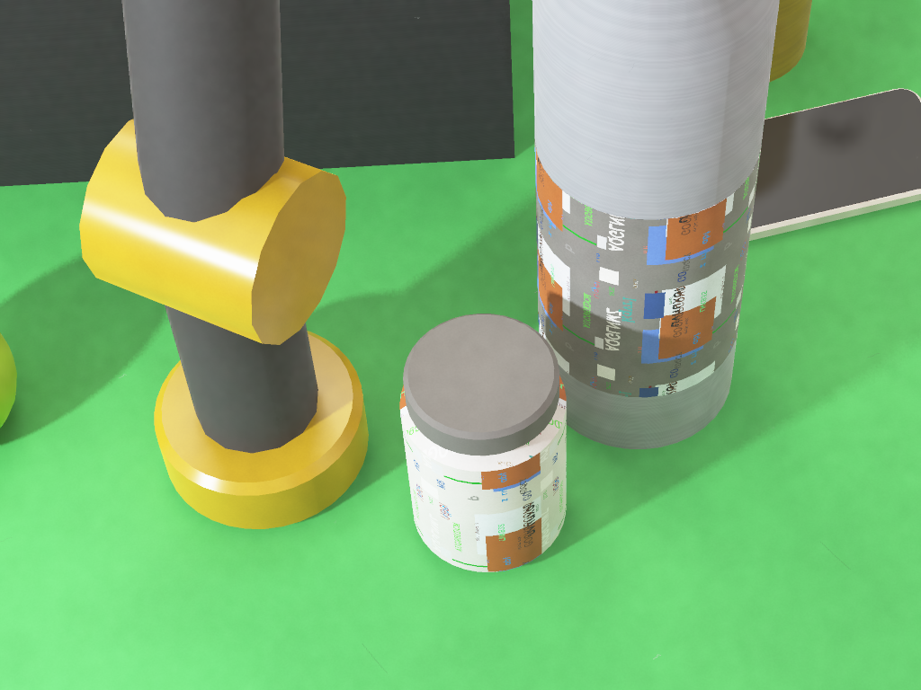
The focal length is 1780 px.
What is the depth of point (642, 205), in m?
0.662
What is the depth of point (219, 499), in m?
0.756
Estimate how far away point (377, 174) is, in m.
0.899
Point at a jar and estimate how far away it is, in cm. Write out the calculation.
Position in the image: (485, 441)
Edges: (404, 442), (566, 442)
Span in pixels = 566 − 404 = 162 px
Actual span ≈ 6.5 cm
Distance = focal length × actual span ÷ span in pixels = 1780 × 6.5 ÷ 162 = 71.4 cm
